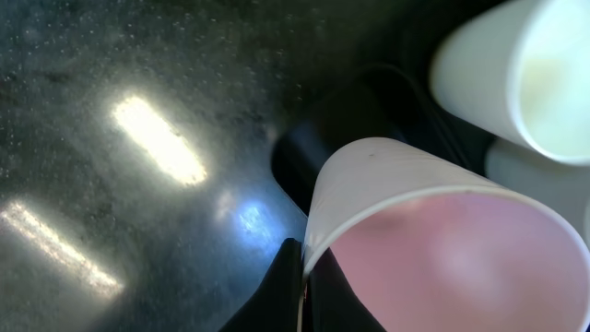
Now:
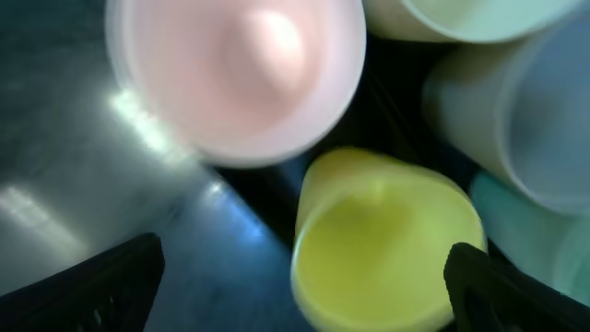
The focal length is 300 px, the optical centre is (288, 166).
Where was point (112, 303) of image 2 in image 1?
on the gripper
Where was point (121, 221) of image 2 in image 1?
[214, 281]
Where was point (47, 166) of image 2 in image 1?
[150, 234]
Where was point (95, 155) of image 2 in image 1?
[194, 223]
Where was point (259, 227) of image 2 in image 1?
hidden
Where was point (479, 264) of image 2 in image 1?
on the gripper
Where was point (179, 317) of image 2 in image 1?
out of view
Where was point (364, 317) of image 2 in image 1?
out of view
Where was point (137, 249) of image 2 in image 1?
on the gripper
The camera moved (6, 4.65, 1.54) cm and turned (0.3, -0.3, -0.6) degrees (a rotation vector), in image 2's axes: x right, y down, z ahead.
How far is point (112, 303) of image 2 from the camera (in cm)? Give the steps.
Match in image 1: it moves with the camera, so can't triangulate
Depth: about 7.3 cm
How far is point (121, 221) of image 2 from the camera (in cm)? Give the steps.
Match in image 1: (214, 281)
Lens distortion: small
With the camera's turn undone = (214, 281) rotated by (-0.3, 0.3, 0.6) degrees = (214, 282)
Parallax in x = 214 - 121 = 93 px
Pixels from centre = 214 - 288 = -74 px
Depth = (focal length * move right - pixels from centre * move ahead) / parallax = (300 * 6 - (-74) * 1.54) / 93 = (1800 - (-113.96)) / 93 = 1913.96 / 93 = 20.6 cm
